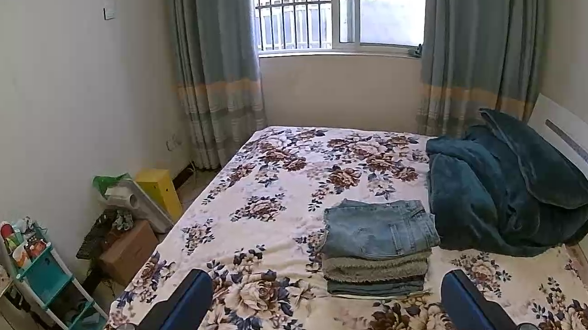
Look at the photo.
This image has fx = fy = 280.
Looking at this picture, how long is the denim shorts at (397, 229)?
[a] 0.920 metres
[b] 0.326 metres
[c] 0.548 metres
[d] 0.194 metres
b
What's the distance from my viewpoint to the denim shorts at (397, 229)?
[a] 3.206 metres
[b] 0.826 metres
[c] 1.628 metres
b
